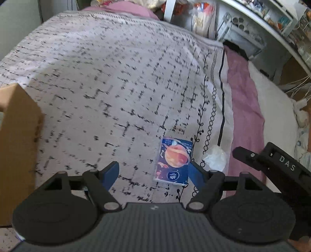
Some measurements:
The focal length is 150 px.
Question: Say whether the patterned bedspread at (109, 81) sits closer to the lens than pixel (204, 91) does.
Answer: Yes.

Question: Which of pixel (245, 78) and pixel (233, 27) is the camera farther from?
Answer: Pixel (233, 27).

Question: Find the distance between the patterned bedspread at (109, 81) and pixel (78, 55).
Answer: 14.2 cm.

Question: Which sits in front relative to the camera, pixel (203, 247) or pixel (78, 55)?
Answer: Pixel (203, 247).

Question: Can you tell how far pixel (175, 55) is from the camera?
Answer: 34.6 cm.

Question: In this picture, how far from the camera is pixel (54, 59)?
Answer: 28.0 cm.

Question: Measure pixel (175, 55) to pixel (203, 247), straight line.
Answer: 39.3 cm.

